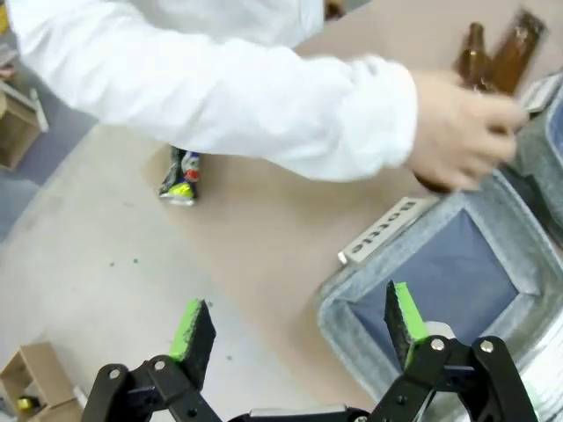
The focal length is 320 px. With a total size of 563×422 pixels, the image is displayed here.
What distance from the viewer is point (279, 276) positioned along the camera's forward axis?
1.342 ft

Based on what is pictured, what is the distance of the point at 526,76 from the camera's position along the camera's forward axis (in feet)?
1.36

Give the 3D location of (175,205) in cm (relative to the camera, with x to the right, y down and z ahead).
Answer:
(-15.3, -1.5, 44.2)

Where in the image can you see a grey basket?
(387, 258)

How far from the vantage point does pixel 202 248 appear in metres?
0.43

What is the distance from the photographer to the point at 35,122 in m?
1.58

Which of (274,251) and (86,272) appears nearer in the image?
(274,251)

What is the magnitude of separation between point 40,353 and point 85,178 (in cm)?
102.3

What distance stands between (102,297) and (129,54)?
1501mm

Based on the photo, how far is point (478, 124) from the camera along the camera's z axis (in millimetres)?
214

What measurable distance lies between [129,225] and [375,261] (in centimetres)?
138.7

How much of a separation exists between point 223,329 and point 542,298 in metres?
1.20

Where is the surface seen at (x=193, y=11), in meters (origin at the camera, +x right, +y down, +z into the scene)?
(-0.121, -0.280, 0.364)

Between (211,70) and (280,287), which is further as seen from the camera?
(280,287)

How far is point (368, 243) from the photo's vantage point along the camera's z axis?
14.23 inches

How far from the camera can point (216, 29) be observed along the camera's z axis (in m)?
0.41

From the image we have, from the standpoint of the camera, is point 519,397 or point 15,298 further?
point 15,298

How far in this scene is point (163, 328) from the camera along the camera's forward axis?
1.32m
